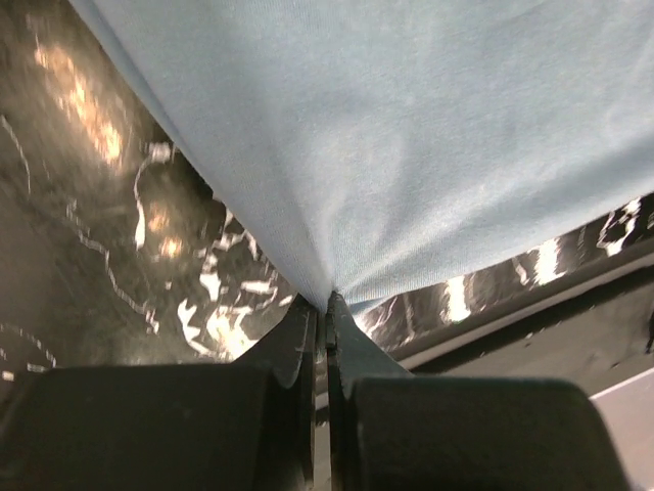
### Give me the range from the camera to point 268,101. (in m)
0.130

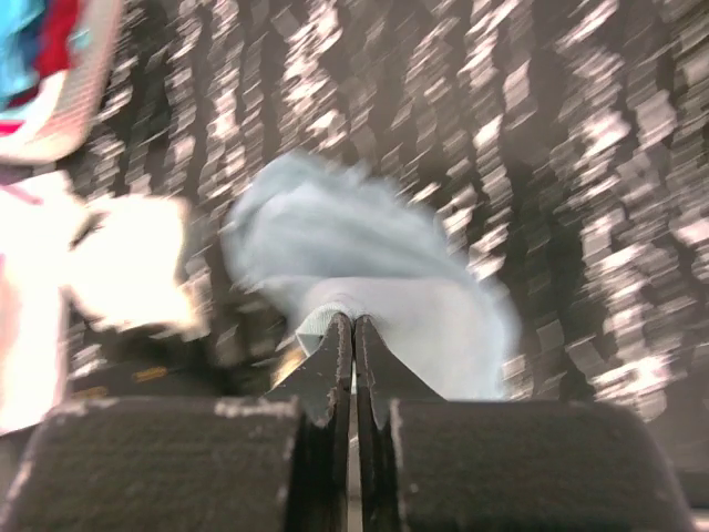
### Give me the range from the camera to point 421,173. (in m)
0.495

